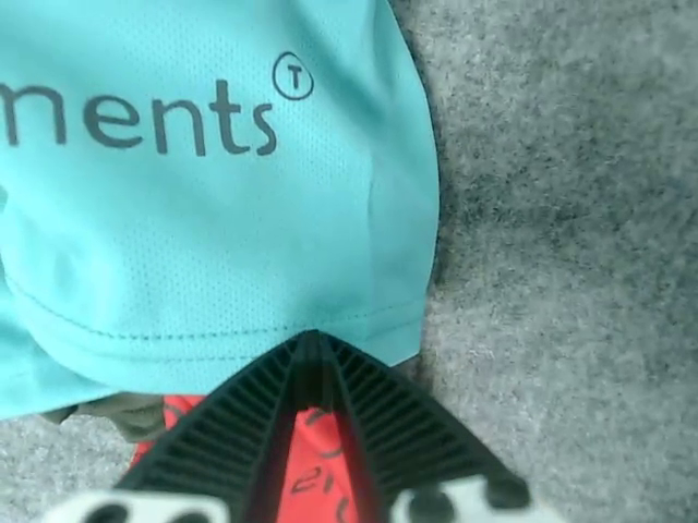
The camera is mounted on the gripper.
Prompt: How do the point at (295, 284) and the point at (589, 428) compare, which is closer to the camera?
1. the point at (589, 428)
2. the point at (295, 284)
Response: 2

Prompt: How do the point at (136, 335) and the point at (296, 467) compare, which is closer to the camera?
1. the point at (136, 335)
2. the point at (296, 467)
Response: 1

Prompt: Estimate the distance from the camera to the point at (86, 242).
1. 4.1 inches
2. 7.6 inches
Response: 1

